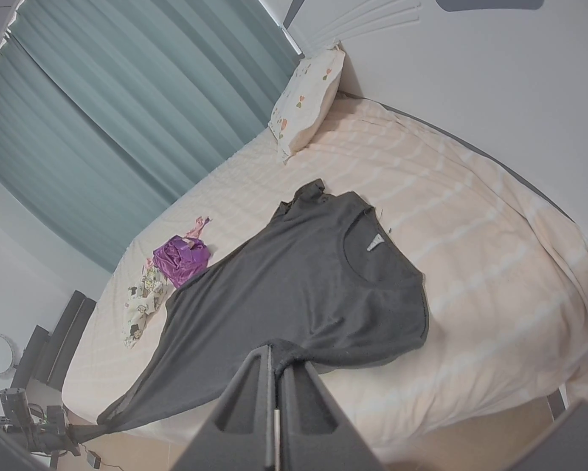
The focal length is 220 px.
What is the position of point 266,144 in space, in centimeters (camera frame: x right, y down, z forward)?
(-12.9, -45.0, 103.6)

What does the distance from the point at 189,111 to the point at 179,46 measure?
48.7cm

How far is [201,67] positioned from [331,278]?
66.34 inches

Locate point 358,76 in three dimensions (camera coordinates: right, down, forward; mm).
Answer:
(210, -486, 584)

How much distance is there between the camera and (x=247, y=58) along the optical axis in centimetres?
127.6

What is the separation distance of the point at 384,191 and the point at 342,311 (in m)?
0.25

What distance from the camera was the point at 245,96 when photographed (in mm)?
1443

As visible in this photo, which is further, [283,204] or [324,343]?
[283,204]

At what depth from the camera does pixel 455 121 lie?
0.31m

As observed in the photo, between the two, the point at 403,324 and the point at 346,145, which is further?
the point at 346,145

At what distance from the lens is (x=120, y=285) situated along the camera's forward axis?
1058 millimetres

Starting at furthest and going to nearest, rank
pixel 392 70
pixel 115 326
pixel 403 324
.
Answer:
pixel 115 326, pixel 392 70, pixel 403 324

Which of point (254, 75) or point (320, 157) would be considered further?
point (254, 75)

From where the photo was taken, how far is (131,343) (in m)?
0.57

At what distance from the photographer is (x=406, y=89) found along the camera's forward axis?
398 millimetres

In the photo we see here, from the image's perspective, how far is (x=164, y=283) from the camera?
69.2 centimetres

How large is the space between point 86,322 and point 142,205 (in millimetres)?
1664

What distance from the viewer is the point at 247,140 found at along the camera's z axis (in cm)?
166.0

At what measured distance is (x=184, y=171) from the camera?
170.6cm

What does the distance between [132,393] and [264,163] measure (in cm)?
87.6

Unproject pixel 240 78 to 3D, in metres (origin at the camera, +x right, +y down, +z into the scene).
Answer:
(-0.362, -1.137, 1.351)

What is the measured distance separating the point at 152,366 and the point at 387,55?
87.4cm

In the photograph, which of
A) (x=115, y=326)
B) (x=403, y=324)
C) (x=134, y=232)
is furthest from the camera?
(x=134, y=232)
